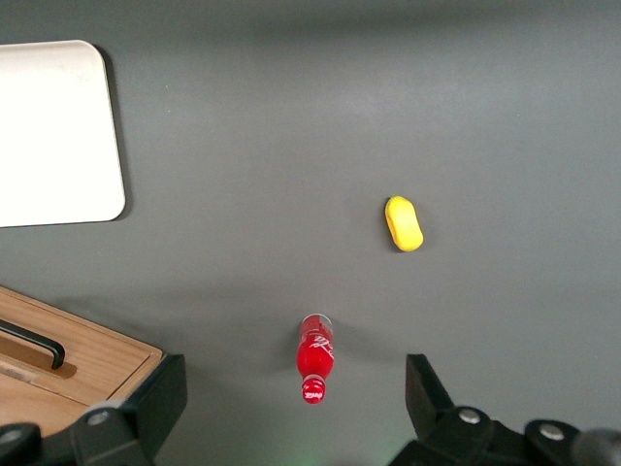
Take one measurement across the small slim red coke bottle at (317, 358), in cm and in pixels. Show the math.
True size ≈ 4.9 cm
Edges: (297, 358), (333, 358)
Apparent size = 333 - 297 = 36 px
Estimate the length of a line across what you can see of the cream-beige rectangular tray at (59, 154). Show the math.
True size ≈ 26.9 cm
Edges: (53, 42), (63, 223)
Apparent size = √((63 - 53)² + (223 - 42)²) = 181 px
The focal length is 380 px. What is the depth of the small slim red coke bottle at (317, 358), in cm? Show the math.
Depth = focal length × true size / apparent size = 380 × 4.9 / 36 = 51.7 cm
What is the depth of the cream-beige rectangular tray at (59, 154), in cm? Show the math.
Depth = focal length × true size / apparent size = 380 × 26.9 / 181 = 56.5 cm
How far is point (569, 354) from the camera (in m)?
0.637
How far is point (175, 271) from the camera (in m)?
0.610
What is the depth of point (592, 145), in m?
0.573
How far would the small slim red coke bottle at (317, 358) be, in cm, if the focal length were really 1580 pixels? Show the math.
Depth = focal length × true size / apparent size = 1580 × 4.9 / 36 = 215.1 cm
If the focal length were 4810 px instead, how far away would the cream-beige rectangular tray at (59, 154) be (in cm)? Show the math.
Depth = focal length × true size / apparent size = 4810 × 26.9 / 181 = 714.9 cm
